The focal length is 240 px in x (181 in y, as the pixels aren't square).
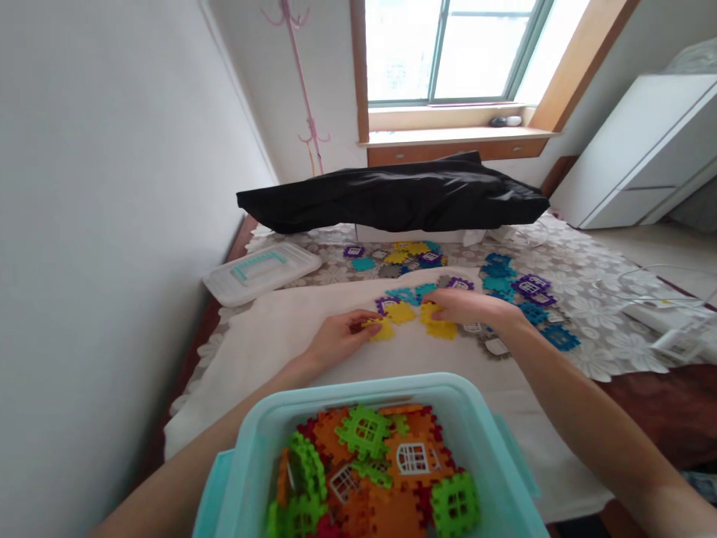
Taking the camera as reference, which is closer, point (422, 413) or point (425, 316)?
point (422, 413)

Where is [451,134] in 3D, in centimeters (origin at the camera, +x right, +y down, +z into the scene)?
(70.7, -135.2, 172.4)

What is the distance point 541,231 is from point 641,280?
269 mm

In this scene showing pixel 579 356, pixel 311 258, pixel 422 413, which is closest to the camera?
pixel 422 413

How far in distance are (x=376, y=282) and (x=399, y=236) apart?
22.3cm

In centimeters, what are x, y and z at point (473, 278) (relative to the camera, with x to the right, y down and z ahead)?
(25.7, 2.7, 51.6)

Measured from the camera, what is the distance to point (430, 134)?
1730 mm

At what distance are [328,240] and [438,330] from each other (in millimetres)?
433

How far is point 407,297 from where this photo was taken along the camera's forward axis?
0.490 metres

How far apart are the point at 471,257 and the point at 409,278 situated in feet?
0.656

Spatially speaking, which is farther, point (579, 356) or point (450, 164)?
point (450, 164)

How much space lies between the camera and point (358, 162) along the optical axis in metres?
1.665

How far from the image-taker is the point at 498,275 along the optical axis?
0.534 metres

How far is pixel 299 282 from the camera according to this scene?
0.549 metres

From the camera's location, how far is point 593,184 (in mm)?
1756

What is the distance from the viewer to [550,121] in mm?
1711

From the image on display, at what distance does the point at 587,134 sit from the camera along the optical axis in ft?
5.440

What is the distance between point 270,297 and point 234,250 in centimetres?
27.9

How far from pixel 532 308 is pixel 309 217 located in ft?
1.813

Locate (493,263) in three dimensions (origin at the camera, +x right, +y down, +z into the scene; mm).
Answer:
(336, -17, 566)

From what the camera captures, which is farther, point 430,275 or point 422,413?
point 430,275

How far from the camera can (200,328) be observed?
19.00 inches

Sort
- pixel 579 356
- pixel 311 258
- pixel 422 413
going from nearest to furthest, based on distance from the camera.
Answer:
pixel 422 413, pixel 579 356, pixel 311 258
